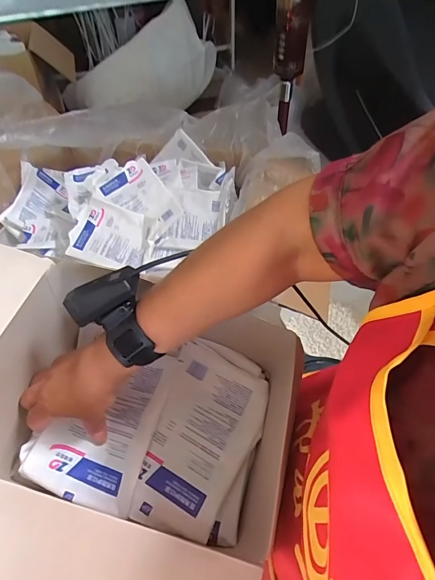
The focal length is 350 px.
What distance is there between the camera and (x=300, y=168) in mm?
713

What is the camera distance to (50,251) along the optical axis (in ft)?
2.402

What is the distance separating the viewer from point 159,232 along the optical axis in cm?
70.7

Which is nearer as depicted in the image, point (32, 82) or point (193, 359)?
point (193, 359)

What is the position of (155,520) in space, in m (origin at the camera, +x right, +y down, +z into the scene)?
(-0.062, 0.230, 0.348)

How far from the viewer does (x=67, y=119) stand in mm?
754

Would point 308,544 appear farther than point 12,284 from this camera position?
No

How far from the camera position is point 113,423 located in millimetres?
416

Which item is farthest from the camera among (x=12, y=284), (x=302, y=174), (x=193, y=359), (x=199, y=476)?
(x=302, y=174)

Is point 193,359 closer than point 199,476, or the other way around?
point 199,476

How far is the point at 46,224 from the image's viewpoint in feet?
2.688

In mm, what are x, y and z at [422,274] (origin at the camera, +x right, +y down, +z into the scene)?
(121, -9, 205)

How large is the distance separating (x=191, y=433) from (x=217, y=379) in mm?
71

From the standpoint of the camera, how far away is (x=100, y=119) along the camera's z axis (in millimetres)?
812

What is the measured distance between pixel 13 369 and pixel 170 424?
181 mm

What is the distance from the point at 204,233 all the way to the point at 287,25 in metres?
1.001

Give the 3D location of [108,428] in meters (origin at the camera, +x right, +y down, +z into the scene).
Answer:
(-0.131, 0.165, 0.416)

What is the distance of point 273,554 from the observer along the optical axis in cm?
30.2

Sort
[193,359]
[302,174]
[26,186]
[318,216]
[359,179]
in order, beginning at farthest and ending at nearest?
[26,186] → [302,174] → [193,359] → [318,216] → [359,179]

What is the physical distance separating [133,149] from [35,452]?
76.8 centimetres

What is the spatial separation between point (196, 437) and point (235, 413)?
0.052 meters

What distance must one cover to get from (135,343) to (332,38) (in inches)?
53.19

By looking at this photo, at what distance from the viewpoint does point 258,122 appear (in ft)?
2.695
